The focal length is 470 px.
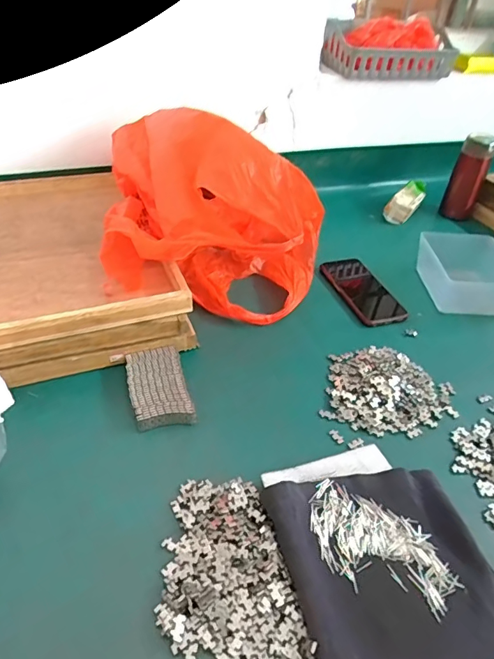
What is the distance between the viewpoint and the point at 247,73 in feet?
2.859

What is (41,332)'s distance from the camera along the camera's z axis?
20.50 inches

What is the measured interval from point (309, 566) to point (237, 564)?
0.062 meters

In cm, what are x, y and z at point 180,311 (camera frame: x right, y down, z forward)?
(-8.1, -2.1, 57.2)

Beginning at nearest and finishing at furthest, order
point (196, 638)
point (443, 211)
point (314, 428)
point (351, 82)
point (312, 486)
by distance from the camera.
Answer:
point (196, 638)
point (312, 486)
point (314, 428)
point (351, 82)
point (443, 211)

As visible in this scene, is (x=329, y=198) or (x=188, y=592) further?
(x=329, y=198)

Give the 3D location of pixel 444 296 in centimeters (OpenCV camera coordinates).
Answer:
(30.9, -5.1, 73.3)

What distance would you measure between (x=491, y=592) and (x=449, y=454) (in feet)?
0.488

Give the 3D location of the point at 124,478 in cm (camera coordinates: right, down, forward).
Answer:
(-12.3, 15.0, 47.2)

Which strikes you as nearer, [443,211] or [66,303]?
[66,303]

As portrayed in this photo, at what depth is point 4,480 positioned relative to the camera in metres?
0.452

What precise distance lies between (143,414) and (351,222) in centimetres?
65.6

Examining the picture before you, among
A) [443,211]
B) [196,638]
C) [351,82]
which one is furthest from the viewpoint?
[443,211]

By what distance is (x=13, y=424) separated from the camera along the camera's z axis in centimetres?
50.1

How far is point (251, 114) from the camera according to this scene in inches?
34.26

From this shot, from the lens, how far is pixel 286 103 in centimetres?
87.3

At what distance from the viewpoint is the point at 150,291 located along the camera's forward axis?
0.613 m

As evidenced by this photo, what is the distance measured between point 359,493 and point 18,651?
311mm

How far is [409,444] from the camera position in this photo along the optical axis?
52.5cm

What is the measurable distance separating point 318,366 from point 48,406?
0.330 m

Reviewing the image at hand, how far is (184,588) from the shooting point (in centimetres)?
38.1

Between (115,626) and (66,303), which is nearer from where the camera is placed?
(115,626)

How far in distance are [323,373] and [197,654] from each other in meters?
0.341
